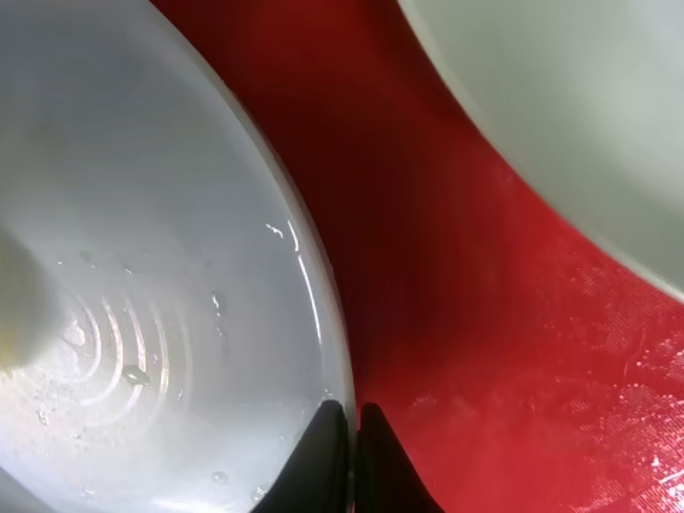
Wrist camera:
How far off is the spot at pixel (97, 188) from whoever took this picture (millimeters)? 110 millimeters
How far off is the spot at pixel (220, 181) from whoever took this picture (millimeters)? 100 millimeters
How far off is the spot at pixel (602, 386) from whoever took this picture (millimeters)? 89 millimeters
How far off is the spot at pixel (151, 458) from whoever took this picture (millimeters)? 130 millimeters
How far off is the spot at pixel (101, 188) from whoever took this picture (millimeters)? 110 millimeters
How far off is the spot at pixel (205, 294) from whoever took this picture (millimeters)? 109 millimeters
